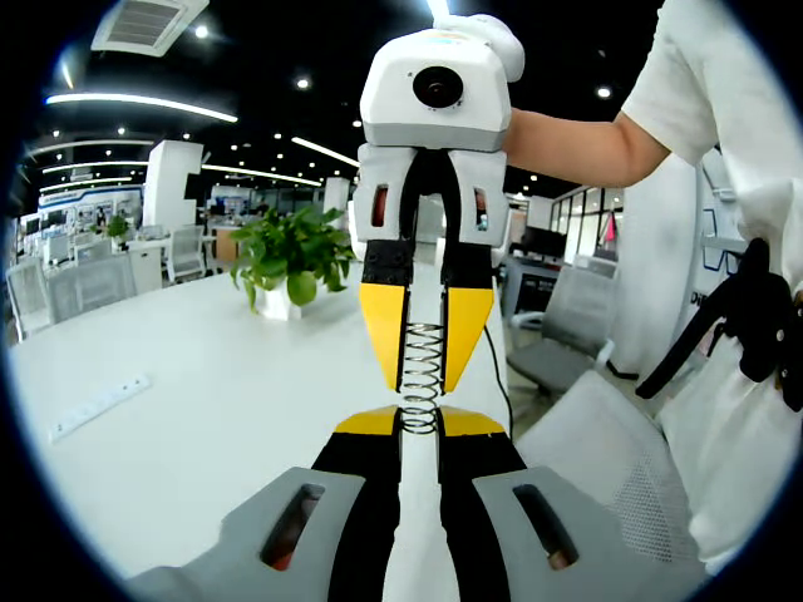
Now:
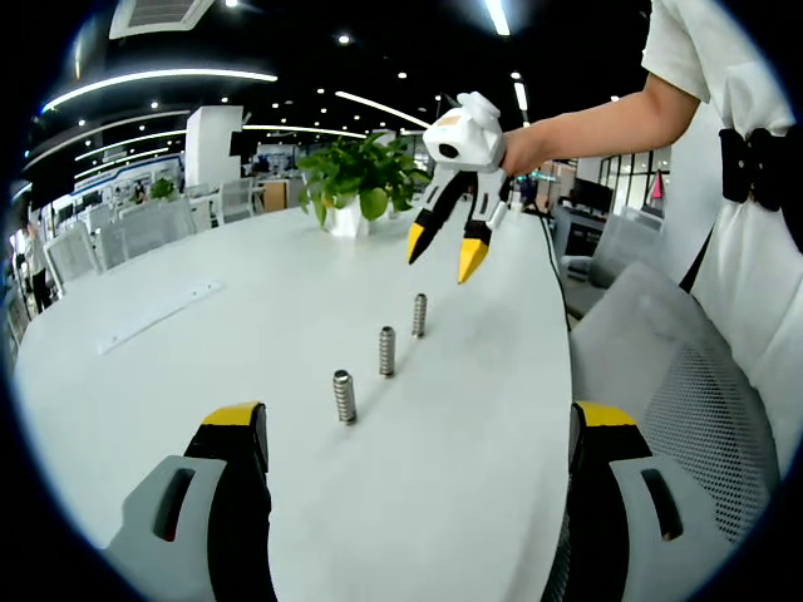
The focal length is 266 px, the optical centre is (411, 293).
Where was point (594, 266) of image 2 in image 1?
[547, 322]
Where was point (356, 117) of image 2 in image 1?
[312, 164]
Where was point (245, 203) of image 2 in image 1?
[195, 252]
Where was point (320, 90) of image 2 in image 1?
[277, 135]
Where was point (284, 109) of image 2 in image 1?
[242, 152]
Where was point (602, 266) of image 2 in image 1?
[556, 320]
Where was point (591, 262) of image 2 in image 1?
[544, 317]
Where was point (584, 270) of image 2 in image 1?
[537, 320]
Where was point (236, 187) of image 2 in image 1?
[188, 235]
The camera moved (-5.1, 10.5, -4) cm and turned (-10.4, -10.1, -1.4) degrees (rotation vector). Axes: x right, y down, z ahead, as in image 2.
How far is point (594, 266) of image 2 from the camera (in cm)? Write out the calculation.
Match in image 1: (547, 322)
Lens distortion: too large to triangulate
Estimated depth ≈ 136.8 cm
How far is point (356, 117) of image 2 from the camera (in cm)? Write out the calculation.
Match in image 1: (312, 164)
Lens distortion: too large to triangulate
Estimated depth ≈ 543.7 cm
